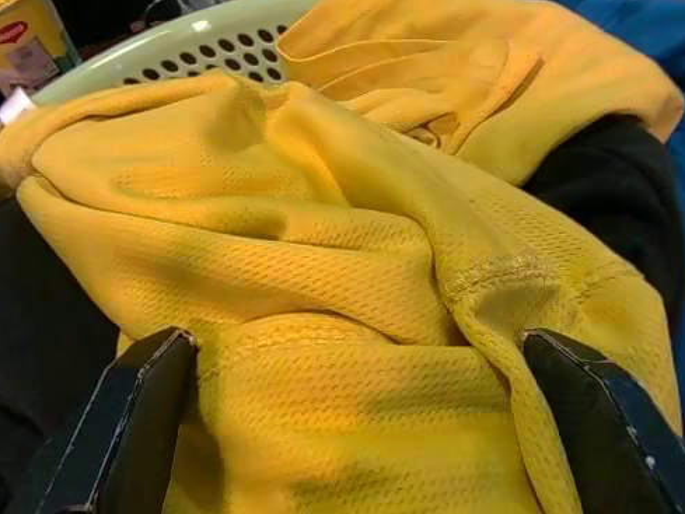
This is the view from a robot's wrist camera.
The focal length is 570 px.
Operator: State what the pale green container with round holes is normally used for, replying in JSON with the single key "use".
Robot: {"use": "holding and carrying laundry"}
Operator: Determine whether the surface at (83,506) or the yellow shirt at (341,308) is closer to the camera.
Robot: The surface at (83,506).
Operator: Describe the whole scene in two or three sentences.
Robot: Yellow mesh-textured fabric fills most of the view, lying in folds with dark cloth beneath and beside it. The rim of a pale green plastic basket with round holes is visible behind it, along with a yellow package at the top left and something blue at the right. Two dark gripper fingers reach in from the lower left and lower right.
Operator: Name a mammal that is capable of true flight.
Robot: A bat
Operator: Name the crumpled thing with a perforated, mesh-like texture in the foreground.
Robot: A yellow mesh garment
